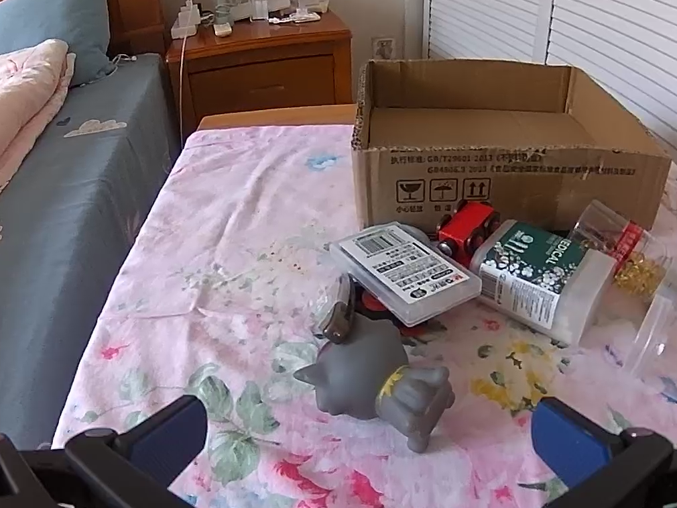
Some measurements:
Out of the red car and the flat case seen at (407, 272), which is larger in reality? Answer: The flat case.
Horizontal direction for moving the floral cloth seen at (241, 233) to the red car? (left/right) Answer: Right.
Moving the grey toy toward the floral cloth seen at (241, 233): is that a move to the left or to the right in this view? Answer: Left.
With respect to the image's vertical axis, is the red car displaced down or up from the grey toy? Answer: Up.
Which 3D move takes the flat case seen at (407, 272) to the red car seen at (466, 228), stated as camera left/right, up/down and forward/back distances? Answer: 1.6 in right, 1.1 in up and 1.0 in forward.
